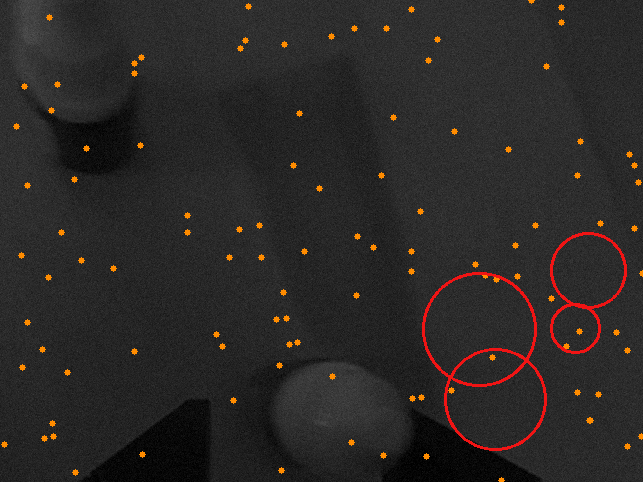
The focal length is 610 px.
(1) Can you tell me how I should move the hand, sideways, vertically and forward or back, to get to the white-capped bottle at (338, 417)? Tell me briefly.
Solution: The move is 0.2 cm right, 1.6 cm up and 2.3 cm back.
